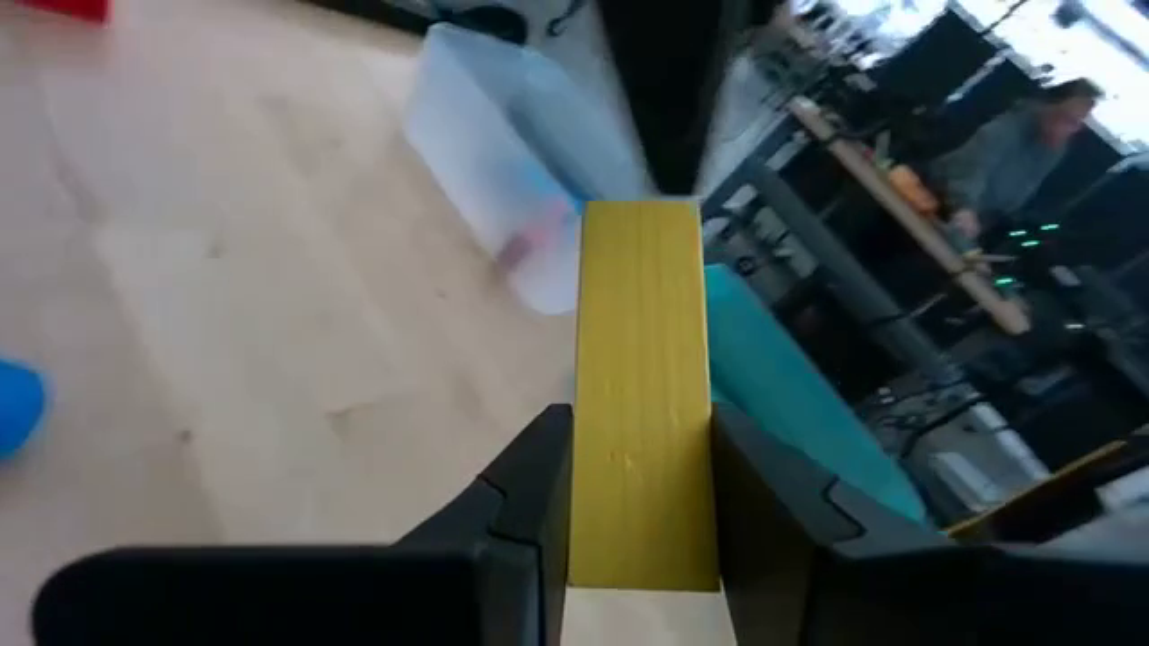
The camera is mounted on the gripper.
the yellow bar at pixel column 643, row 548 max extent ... 7.0 cm
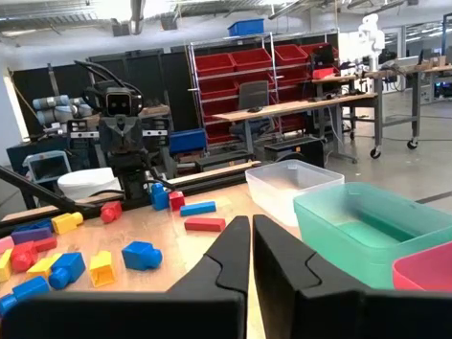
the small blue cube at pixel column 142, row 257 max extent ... 6.0 cm
